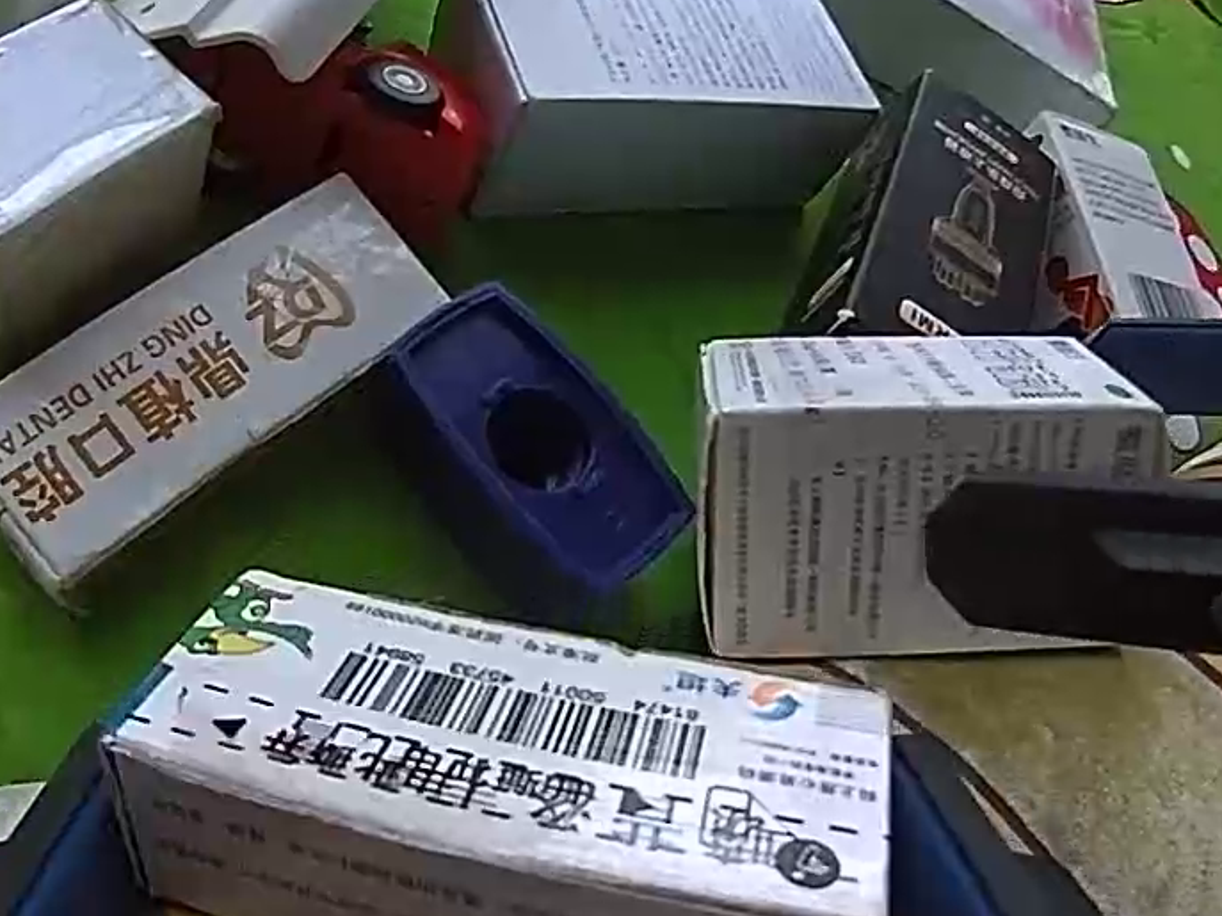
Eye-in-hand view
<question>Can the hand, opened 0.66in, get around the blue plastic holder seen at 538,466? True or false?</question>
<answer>false</answer>
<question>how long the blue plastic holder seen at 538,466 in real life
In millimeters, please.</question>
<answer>50mm</answer>
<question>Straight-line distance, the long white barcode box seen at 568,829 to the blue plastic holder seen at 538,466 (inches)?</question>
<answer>3.2in</answer>
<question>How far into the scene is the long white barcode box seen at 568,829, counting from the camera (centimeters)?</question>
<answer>9.0cm</answer>
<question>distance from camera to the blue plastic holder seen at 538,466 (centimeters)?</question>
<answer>16.7cm</answer>
